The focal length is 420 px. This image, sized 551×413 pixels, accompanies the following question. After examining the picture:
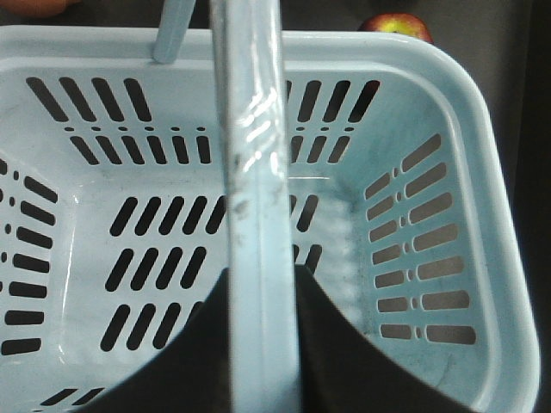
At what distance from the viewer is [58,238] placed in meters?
0.324

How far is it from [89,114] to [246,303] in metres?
0.232

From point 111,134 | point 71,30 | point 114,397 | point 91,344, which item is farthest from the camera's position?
point 91,344

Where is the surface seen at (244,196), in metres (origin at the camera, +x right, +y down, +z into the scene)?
(-0.005, 0.002, 0.092)

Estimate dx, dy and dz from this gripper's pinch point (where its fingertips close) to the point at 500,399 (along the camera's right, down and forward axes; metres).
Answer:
(0.102, 0.063, 0.064)

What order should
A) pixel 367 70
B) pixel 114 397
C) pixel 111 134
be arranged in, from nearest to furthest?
pixel 114 397 < pixel 367 70 < pixel 111 134

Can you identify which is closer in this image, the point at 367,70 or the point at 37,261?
the point at 367,70

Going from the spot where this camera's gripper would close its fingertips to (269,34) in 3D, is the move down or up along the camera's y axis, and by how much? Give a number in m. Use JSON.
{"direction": "up", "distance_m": 0.064}

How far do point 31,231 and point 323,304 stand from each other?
27.4 centimetres

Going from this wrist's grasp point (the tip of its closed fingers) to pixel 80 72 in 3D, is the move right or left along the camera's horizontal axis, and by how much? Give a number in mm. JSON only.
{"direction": "left", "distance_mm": 96}

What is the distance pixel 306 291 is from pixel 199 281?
9.69 inches

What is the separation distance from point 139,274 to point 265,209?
0.266m

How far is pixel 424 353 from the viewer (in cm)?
23.7

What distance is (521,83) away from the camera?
47.0cm

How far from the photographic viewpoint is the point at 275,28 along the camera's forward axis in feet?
0.315

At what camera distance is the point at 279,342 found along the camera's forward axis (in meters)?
0.077

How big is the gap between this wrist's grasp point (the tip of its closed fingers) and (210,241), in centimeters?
22.4

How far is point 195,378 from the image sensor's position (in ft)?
0.217

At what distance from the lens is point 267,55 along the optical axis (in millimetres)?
97

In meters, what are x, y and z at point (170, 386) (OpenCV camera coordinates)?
(-0.014, 0.030, 0.063)

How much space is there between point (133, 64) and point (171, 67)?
20 millimetres

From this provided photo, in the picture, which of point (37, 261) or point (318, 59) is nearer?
point (318, 59)

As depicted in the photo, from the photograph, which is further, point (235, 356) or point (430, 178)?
point (430, 178)

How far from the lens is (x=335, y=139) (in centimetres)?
29.8

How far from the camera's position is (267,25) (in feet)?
0.315

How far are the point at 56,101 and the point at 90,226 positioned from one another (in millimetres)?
121

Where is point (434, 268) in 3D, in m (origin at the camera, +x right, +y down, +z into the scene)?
(0.095, 0.047, 0.241)
